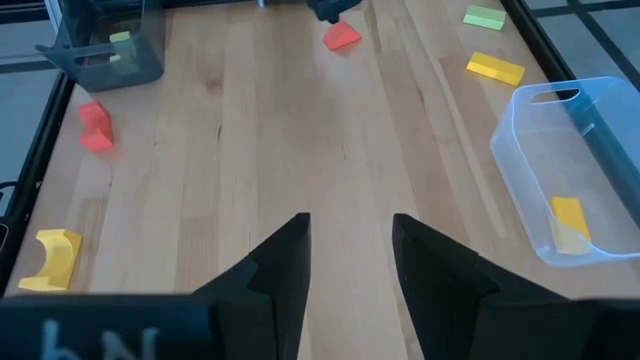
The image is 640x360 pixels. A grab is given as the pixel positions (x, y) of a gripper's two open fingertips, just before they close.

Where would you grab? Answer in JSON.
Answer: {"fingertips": [[77, 138], [125, 127]]}

